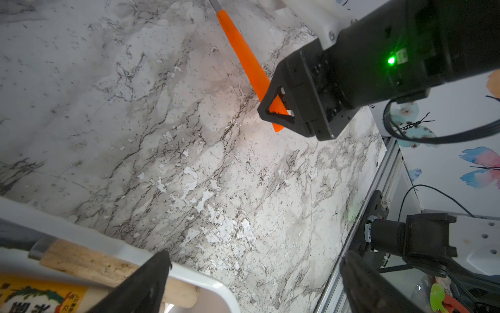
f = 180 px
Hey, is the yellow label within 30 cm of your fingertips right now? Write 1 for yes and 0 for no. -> 1
